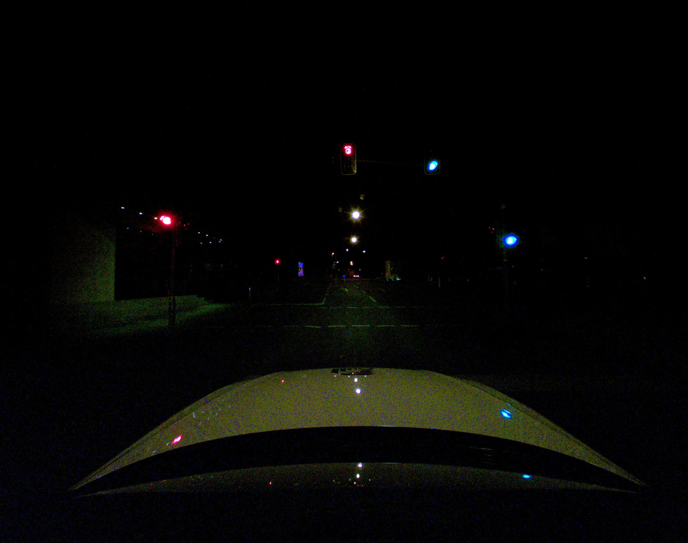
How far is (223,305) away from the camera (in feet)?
38.8

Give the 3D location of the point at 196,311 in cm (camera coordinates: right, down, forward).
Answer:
(-579, 158, 979)

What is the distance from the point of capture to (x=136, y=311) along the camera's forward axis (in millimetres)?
8038

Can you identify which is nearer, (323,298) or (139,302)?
(139,302)

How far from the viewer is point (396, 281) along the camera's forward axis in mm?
31650

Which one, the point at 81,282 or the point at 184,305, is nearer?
the point at 81,282

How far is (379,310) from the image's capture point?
10.4m

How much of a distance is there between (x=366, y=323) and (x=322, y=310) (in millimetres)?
3072

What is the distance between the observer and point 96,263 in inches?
269

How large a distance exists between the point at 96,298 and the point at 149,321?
5.09 ft

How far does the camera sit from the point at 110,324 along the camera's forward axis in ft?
23.5

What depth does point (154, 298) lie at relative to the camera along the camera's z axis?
878cm

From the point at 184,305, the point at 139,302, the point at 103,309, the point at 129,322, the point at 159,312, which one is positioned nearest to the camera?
the point at 103,309

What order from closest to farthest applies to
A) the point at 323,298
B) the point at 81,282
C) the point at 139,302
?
1. the point at 81,282
2. the point at 139,302
3. the point at 323,298

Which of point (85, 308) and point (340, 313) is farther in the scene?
point (340, 313)

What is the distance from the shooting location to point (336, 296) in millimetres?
16395

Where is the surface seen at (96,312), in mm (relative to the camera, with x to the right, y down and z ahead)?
(-6665, 1111, 6797)

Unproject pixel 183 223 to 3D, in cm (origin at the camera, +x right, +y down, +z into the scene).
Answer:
(-492, -136, 765)

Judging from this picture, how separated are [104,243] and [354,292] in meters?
15.0

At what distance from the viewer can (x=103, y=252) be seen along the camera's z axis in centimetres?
704

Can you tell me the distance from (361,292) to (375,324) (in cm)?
1200

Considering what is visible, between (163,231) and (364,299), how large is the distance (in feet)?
32.2

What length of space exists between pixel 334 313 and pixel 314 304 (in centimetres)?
310
